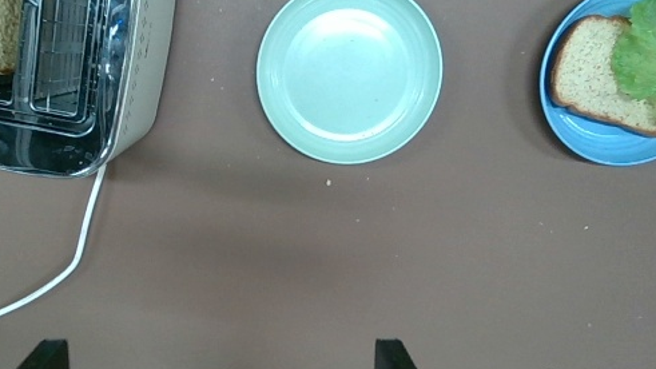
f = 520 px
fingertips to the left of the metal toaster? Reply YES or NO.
NO
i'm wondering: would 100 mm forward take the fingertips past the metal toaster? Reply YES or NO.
NO
